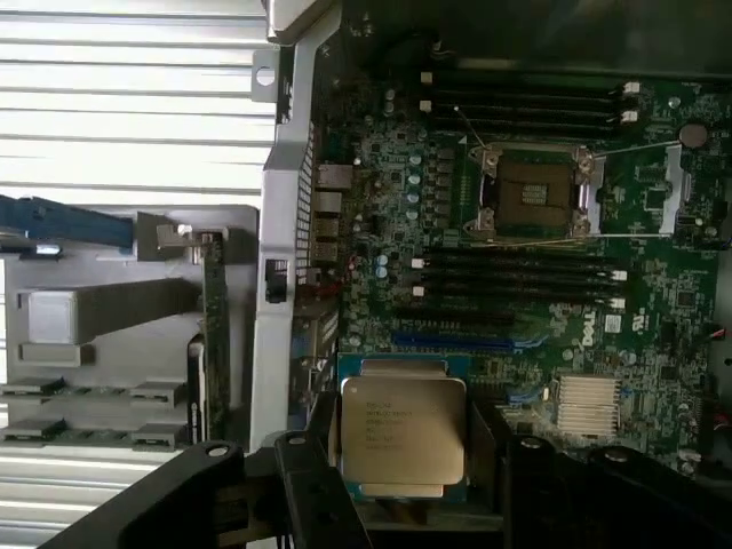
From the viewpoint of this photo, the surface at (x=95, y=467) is 38.7 centimeters away.
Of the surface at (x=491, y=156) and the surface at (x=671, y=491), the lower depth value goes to the surface at (x=671, y=491).
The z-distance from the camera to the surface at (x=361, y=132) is 34.9 centimeters.
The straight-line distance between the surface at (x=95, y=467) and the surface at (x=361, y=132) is 36.4 centimeters.
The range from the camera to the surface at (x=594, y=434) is 34.5 centimeters.
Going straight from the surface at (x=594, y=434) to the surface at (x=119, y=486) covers 39.6 centimeters.
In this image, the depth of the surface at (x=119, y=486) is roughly 38.5 centimeters.
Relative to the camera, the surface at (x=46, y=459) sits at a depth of 39.0 centimeters.
